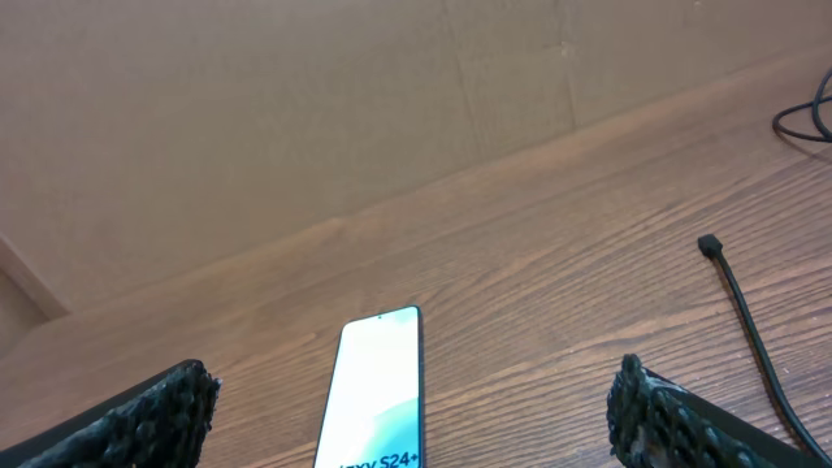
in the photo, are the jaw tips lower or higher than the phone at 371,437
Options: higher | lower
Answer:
higher
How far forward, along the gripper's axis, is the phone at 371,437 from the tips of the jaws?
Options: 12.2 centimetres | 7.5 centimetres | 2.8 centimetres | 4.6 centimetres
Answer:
12.2 centimetres
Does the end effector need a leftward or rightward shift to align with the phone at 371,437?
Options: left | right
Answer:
left
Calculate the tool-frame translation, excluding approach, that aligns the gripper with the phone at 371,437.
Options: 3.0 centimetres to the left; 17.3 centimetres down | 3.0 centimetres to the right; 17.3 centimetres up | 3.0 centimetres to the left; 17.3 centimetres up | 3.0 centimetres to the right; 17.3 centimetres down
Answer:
3.0 centimetres to the left; 17.3 centimetres down
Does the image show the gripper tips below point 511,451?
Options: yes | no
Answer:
no
